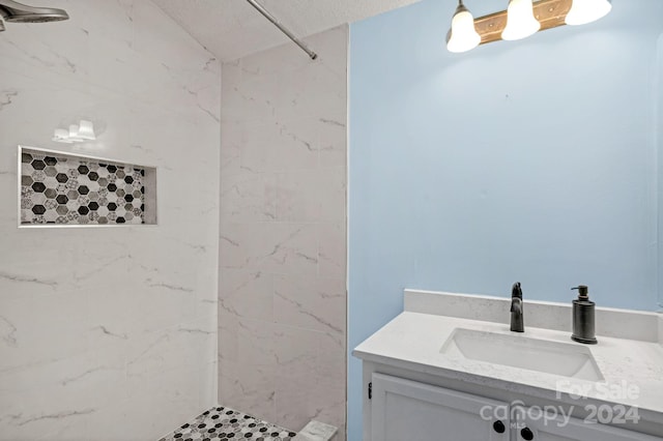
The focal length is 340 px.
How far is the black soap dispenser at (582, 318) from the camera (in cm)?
119.9
